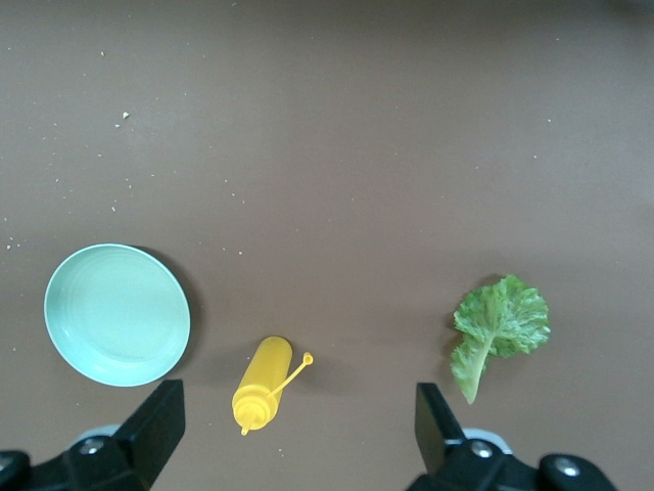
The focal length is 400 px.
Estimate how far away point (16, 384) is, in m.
0.575
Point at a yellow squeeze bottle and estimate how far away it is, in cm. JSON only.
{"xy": [255, 403], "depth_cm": 39.9}
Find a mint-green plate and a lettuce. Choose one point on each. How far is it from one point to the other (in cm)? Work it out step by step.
Mint-green plate: pixel (114, 306), depth ≈ 54.3 cm
Lettuce: pixel (501, 317), depth ≈ 50.9 cm
Gap in the image plane ≈ 51.8 cm
Depth gap = 54.3 - 50.9 = 3.4 cm
Straight-line distance = √(gap in the image plane² + depth gap²) = √(51.8² + 3.4²) = 51.9 cm
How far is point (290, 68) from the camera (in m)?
0.485
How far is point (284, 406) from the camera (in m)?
0.562
